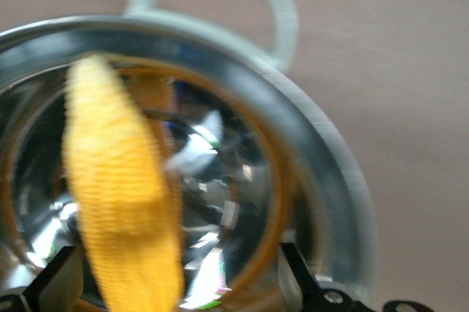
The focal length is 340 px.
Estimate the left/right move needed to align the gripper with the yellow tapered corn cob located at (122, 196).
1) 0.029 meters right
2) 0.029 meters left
2)
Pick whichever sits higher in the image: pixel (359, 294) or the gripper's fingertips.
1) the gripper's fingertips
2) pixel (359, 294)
1)
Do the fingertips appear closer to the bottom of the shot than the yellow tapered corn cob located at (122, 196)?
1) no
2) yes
2)
